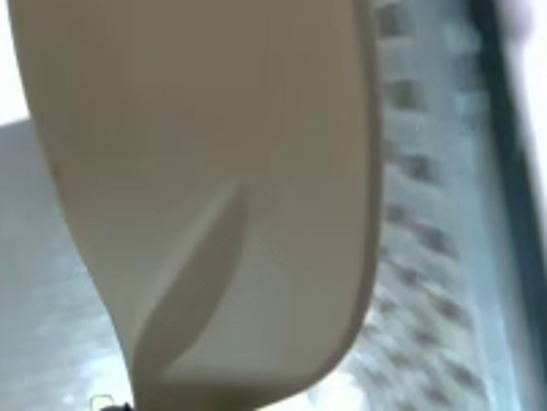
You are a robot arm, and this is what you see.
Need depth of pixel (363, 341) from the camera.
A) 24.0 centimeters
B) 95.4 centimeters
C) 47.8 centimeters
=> A
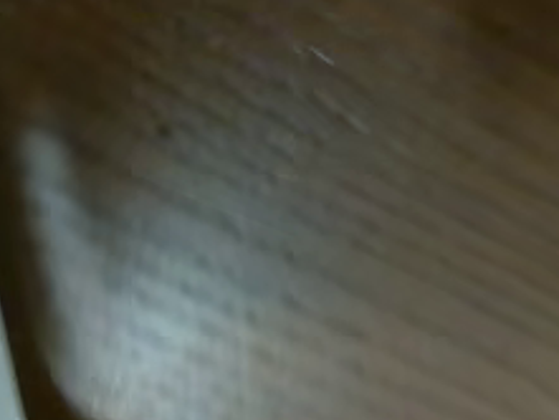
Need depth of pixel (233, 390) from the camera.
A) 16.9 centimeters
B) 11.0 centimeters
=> B
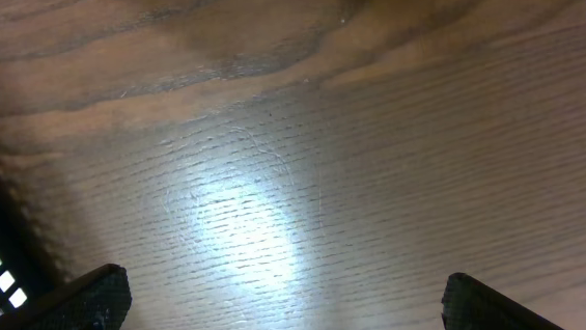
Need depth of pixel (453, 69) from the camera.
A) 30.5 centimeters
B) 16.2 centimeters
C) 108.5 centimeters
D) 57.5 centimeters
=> B
